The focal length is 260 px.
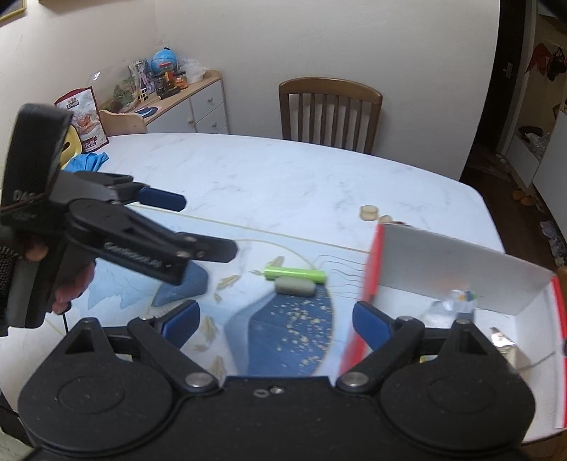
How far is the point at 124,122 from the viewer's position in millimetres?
736

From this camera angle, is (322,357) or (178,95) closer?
(322,357)

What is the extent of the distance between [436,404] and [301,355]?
0.261m

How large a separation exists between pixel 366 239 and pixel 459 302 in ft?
0.662

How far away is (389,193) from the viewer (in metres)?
0.475

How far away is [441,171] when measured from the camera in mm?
1164

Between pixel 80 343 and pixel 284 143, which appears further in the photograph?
pixel 284 143

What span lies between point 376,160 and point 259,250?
35.7 cm

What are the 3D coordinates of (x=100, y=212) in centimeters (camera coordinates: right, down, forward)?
(-11.2, -1.8, 13.8)

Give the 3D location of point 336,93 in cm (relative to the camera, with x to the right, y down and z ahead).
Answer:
(25.4, -64.2, 99.7)

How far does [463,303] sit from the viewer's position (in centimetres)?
21.7

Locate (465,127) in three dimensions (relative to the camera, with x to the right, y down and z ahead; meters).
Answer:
(0.904, -0.551, 0.943)

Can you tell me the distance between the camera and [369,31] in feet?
2.622

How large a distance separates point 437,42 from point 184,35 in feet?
3.911

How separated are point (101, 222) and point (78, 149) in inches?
31.76

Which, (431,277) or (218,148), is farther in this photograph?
(218,148)

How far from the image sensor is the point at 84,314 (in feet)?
1.044

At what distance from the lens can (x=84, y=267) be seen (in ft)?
0.570

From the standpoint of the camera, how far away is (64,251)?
0.143m

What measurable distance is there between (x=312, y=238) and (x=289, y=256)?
48 mm

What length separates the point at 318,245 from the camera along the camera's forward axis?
39.6 cm

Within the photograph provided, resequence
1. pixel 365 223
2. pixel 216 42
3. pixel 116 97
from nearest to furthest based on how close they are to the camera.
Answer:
pixel 365 223
pixel 116 97
pixel 216 42

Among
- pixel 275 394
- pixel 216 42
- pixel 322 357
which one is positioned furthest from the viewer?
pixel 216 42
